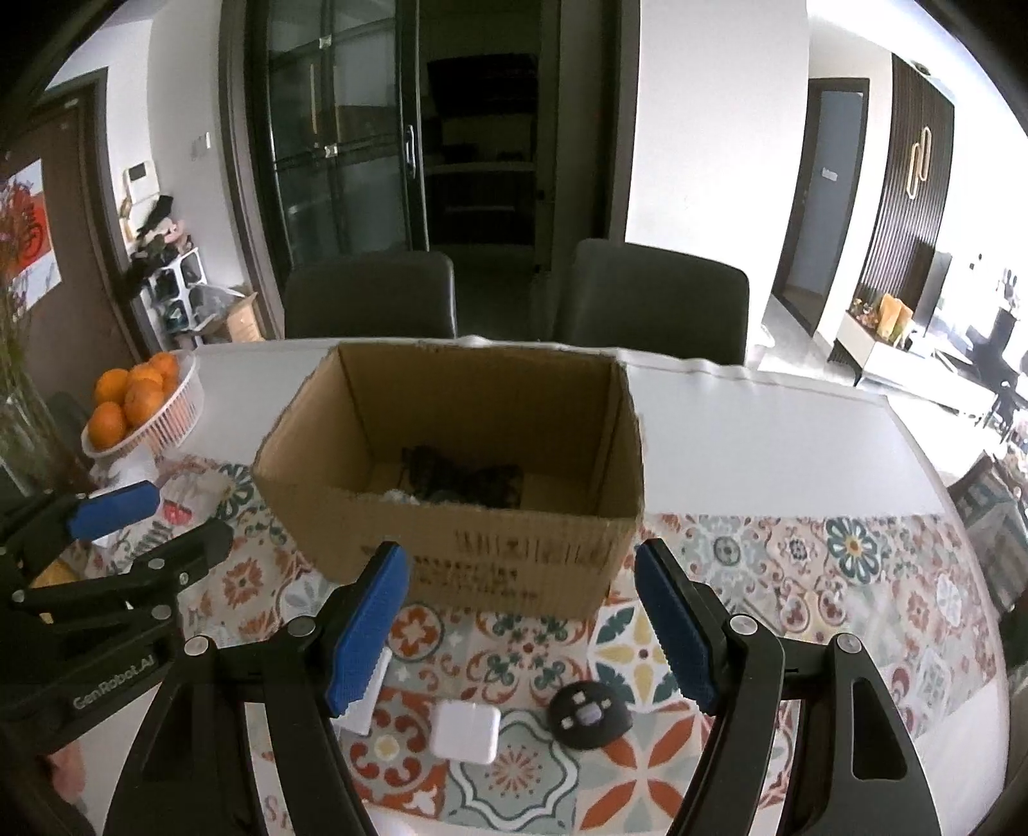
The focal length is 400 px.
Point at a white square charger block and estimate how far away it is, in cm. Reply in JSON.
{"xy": [466, 730], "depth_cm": 20.7}
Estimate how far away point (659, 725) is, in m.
0.23
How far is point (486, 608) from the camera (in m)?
0.29
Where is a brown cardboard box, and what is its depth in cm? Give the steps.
Location: (554, 413)
Edge pixels: (437, 605), (460, 347)
Span in the image = √((460 − 437)² + (605 − 347)²) = 259 px
Real span ≈ 20.1 cm
Depth = focal length × real span / span in the image = 400 × 20.1 / 259 = 31.0 cm
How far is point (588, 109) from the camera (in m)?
1.02
